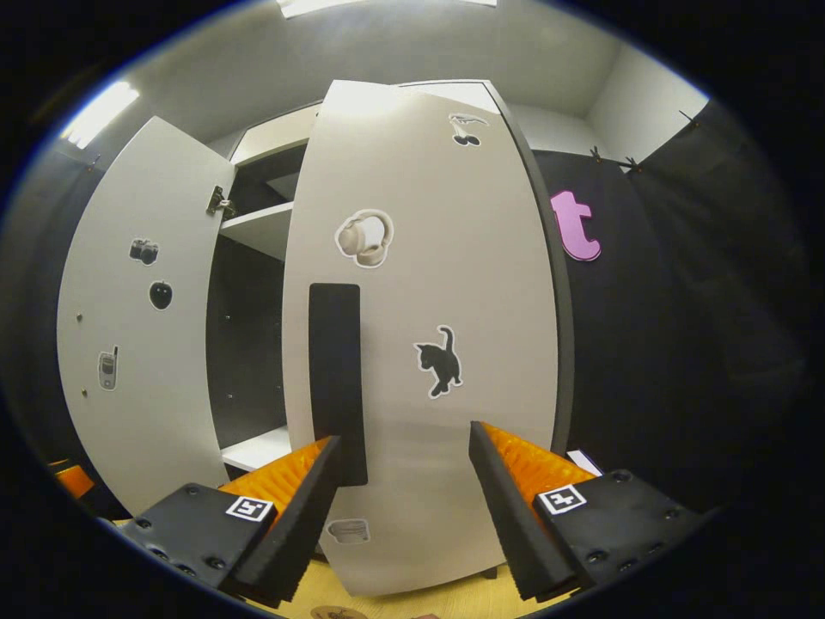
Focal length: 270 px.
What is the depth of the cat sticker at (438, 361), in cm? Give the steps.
Physical size: about 3.5 cm
Opposite edges: (417, 367), (458, 357)
Apparent size = sqrt((458 - 417)^2 + (367 - 357)^2) = 42 px
Depth = focal length * physical size / apparent size = 270 * 3.5 / 42 = 22.5 cm
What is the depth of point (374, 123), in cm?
25.1
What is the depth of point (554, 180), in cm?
70.6
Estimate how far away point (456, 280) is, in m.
0.227
